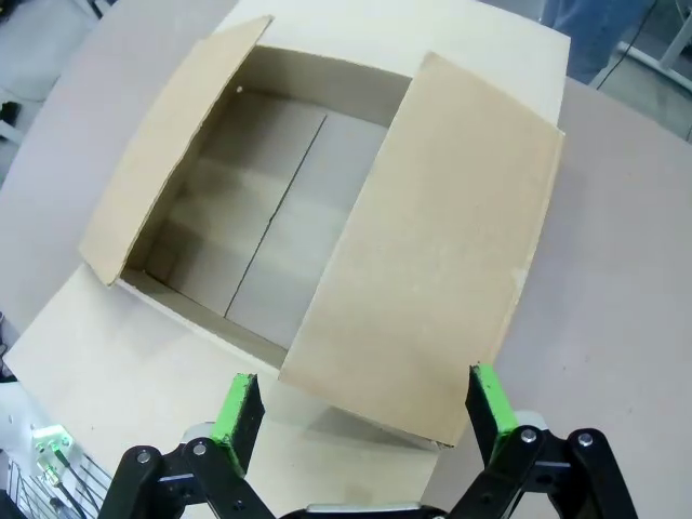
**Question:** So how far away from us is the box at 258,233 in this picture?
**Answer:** 0.386 metres.

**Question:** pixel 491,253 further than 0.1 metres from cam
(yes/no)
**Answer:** Yes.

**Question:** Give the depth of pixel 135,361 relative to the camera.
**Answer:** 0.258 metres.

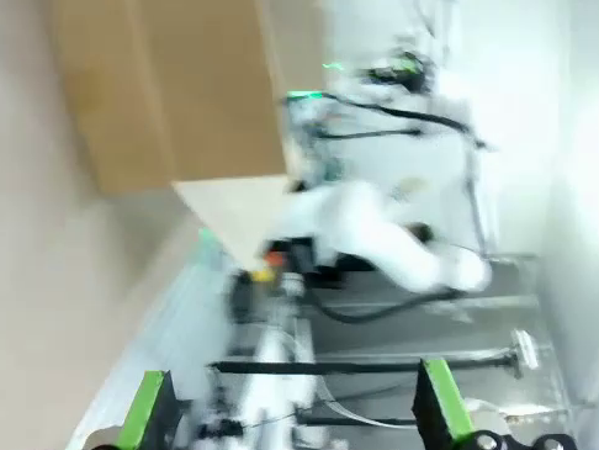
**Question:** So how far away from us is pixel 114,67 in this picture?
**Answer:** 0.381 metres.

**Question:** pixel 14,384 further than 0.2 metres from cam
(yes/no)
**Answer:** Yes.

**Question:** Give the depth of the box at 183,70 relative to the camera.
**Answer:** 0.373 metres.

